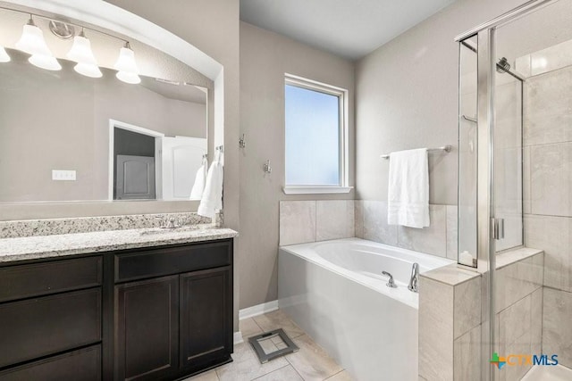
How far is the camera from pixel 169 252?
4.62 ft

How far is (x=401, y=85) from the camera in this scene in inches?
93.6

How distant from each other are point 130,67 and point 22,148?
2.81 feet

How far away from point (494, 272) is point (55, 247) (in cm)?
221

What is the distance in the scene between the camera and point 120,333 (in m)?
1.28

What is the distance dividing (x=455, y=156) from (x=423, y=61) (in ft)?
3.12

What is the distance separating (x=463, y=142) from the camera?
1294 millimetres

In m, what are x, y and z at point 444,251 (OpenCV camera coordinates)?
(1.35, 0.52, 2.03)

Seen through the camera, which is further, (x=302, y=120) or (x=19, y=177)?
(x=302, y=120)

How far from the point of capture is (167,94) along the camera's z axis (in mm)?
1919

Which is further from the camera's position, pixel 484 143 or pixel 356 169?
pixel 356 169

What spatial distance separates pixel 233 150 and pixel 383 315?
1.53 metres

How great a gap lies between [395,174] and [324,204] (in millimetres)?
796

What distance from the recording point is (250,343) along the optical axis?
6.08 feet

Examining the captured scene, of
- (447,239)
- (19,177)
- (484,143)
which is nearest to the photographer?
(484,143)

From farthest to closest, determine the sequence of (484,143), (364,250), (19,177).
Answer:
1. (364,250)
2. (19,177)
3. (484,143)

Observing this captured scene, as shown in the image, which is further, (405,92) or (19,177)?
(405,92)

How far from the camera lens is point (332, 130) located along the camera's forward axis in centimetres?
292

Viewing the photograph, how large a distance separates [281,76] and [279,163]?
0.91 metres

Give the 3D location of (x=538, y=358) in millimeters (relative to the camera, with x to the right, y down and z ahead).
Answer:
(1525, 1015, 1438)

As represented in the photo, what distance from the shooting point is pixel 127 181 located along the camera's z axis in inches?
68.4

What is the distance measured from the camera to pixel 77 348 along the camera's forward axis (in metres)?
1.19

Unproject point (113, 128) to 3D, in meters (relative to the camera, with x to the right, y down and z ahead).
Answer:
(-1.23, -0.45, 1.71)
